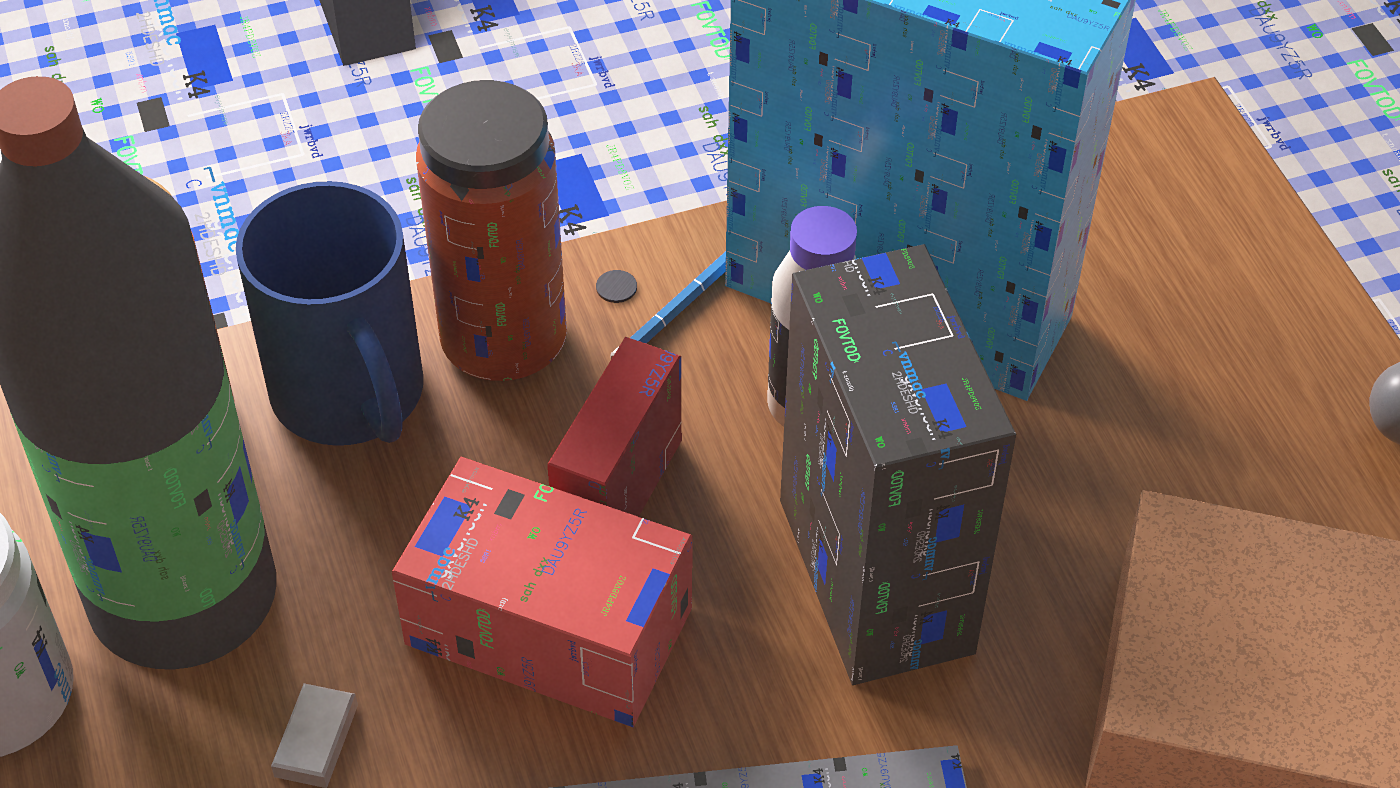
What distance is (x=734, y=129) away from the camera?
1089 millimetres

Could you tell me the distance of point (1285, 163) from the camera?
2473 mm

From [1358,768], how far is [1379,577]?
0.097 meters

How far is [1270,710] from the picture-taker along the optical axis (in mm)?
950

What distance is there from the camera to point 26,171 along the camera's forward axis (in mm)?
825

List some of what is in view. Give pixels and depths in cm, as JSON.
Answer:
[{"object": "box", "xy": [545, 590], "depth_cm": 99.1}]

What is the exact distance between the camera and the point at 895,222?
42.66 inches

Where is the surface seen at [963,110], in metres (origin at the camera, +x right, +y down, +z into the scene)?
(0.116, -0.125, 1.010)

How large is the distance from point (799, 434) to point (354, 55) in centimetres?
163.6

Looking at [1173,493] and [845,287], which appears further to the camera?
[1173,493]

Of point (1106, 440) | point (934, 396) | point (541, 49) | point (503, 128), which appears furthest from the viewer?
point (541, 49)

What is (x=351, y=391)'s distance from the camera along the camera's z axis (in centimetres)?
108.5

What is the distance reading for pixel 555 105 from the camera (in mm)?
2524

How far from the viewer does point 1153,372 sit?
114.6cm

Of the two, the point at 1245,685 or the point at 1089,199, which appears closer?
the point at 1245,685

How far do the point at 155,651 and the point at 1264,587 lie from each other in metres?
0.490

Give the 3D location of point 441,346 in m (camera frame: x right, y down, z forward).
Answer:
(-0.130, -0.024, 1.147)

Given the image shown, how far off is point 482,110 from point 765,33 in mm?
134
